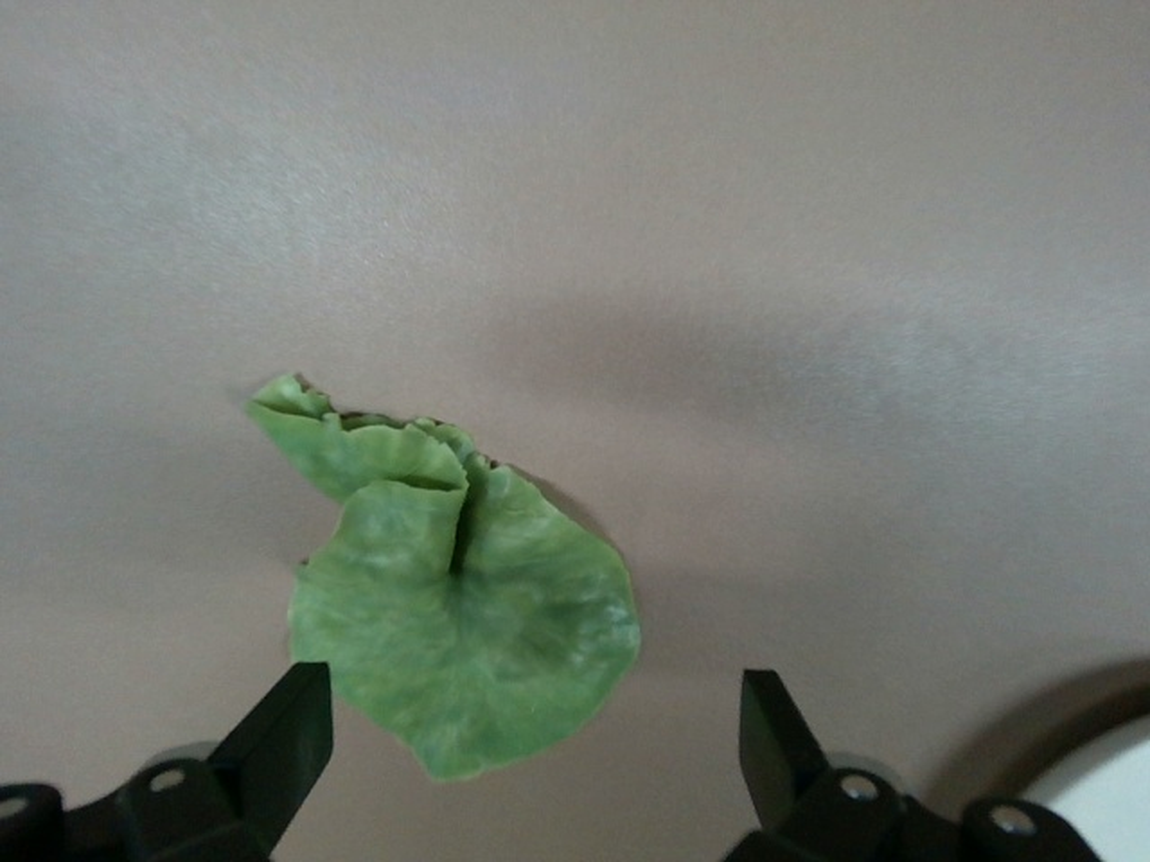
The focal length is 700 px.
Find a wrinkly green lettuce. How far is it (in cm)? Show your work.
Location: (469, 618)
Endpoints: (289, 461), (588, 719)
Size in pixels = √((588 − 289)² + (719 − 461)²) = 395 px
True size ≈ 13.0 cm
Distance from the camera = focal length × true size / size in pixels = 700 × 13.0 / 395 = 23.0 cm
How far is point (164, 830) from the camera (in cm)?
9.4
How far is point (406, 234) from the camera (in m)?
0.203
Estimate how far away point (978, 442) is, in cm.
22.4
